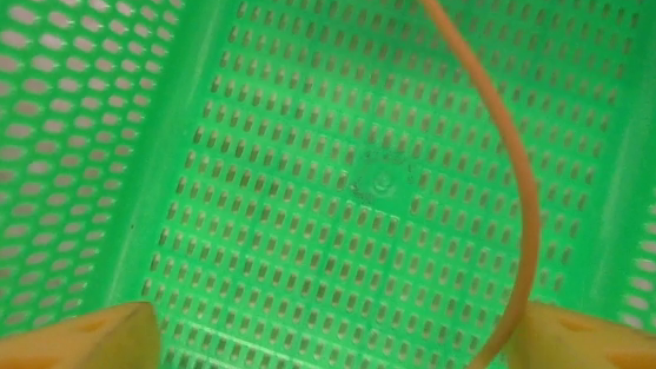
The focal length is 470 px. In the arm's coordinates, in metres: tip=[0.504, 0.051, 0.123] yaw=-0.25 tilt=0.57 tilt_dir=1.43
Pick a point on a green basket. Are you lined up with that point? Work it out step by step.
Green basket: pixel (247, 216)
Going straight down, the gripper lands at: (347, 262)
Error right in the picture ≈ -0.043 m
Error up in the picture ≈ 0.019 m
Picture right, in the arm's axes = (cos(yaw), sin(yaw)) = (cos(-0.25), sin(-0.25)) = (0.969, -0.247)
Picture up, in the arm's axes = (-sin(yaw), cos(yaw)) = (0.247, 0.969)
Move = error right * picture right + error up * picture up = -0.043 * (0.969, -0.247) + 0.019 * (0.247, 0.969) = (-0.037, 0.029) m
Goal = tip + move = (0.504, 0.051) + (-0.037, 0.029) = (0.467, 0.080) m
Length of the move = sqrt((-0.037)^2 + 0.029^2) = 0.047 m
Lined up (within 0.02 m)? 0.047 >= 0.02, so no
